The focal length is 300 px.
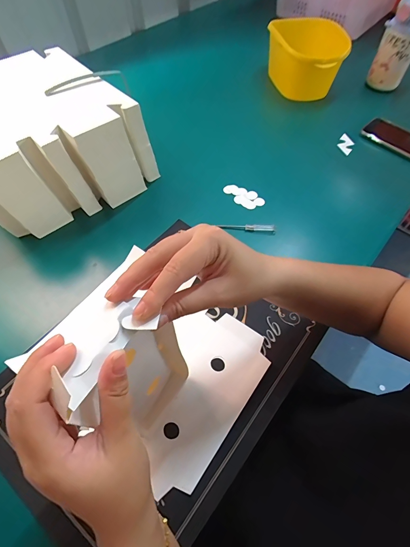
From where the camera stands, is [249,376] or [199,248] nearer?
[199,248]

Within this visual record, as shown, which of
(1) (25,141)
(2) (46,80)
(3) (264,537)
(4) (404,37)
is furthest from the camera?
(4) (404,37)

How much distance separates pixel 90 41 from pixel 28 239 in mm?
708

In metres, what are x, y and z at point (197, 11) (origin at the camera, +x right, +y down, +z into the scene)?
(-0.027, -0.954, 1.113)

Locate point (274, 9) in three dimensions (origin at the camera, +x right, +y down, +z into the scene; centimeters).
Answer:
(26.1, -97.7, 112.1)

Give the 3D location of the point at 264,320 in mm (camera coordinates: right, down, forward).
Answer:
(85, 68, 422)

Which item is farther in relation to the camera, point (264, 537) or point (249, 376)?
point (249, 376)

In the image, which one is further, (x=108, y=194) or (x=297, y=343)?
(x=108, y=194)

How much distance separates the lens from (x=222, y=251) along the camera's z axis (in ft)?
0.76

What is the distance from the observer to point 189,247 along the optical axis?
22.9 centimetres

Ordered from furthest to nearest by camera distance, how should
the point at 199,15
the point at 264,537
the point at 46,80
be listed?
the point at 199,15
the point at 46,80
the point at 264,537

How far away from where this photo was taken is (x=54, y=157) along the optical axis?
0.42 metres

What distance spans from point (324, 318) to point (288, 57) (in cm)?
66.5

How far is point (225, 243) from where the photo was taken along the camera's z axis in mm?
233

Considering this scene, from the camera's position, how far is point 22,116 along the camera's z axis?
1.454ft

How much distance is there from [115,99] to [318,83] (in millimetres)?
538

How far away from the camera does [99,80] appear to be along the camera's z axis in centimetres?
49.4

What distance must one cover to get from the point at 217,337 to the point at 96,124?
343 millimetres

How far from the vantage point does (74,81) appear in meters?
0.48

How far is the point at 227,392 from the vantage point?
1.214ft

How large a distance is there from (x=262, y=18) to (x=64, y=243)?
1.23 metres

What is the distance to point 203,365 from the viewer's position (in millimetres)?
387

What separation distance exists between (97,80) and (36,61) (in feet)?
0.42
